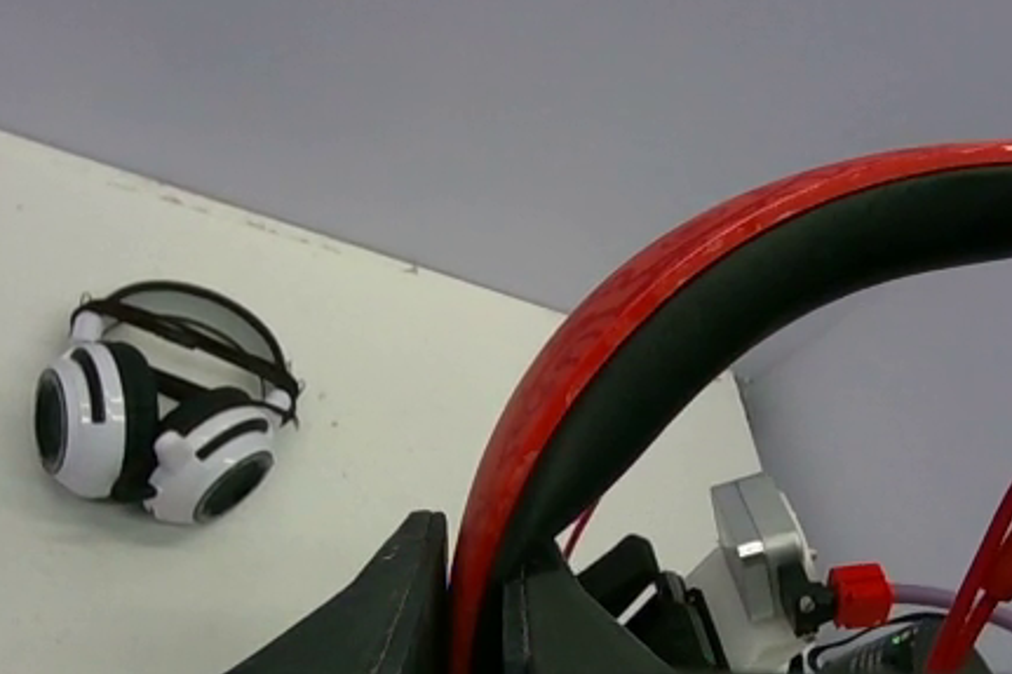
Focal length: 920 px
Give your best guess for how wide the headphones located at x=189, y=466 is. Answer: I'd estimate 13.7 centimetres.
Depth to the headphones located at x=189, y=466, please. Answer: It's roughly 56.2 centimetres from the lens.
